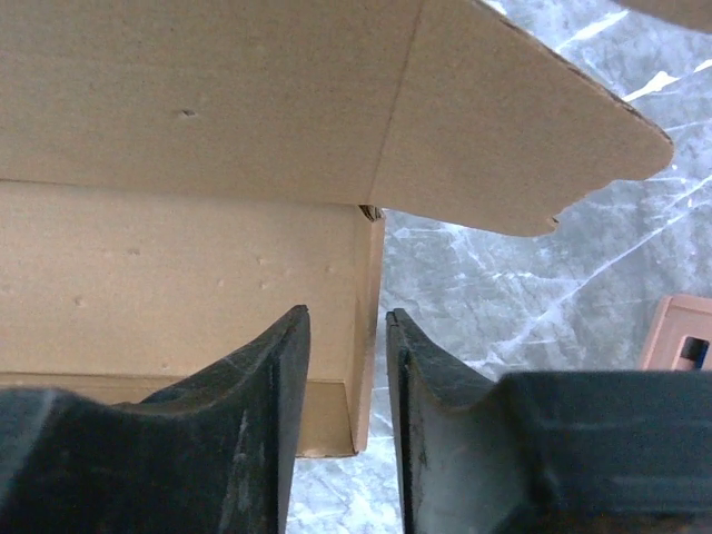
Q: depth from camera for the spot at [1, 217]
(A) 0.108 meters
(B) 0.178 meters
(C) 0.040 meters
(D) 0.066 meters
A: (B) 0.178 meters
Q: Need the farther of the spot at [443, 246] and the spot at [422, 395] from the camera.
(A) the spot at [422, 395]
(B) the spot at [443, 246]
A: (B) the spot at [443, 246]
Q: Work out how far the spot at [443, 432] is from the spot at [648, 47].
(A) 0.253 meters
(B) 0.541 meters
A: (A) 0.253 meters
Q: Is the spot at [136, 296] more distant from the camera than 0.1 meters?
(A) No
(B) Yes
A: (B) Yes
